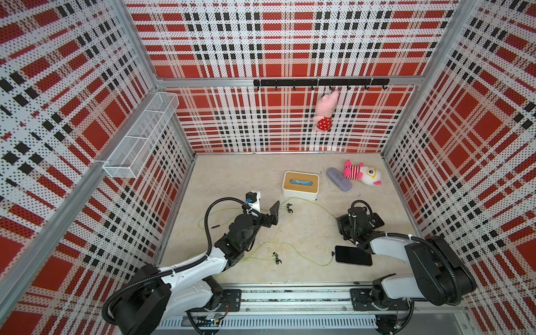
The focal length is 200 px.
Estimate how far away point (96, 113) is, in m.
0.634
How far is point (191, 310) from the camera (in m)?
0.727
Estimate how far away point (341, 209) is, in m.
0.998
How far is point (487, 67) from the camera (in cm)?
65.6
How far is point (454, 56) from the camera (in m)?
0.779
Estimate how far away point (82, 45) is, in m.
0.589
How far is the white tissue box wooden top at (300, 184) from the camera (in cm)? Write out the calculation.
Actual span ≈ 18.7 cm
Endpoints: (282, 182), (319, 187)
Apparent span = √((319 − 282)² + (187 − 182)²) = 37 px
Depth = focal length × actual span / apparent span = 200 × 18.7 / 37 = 101.1 cm
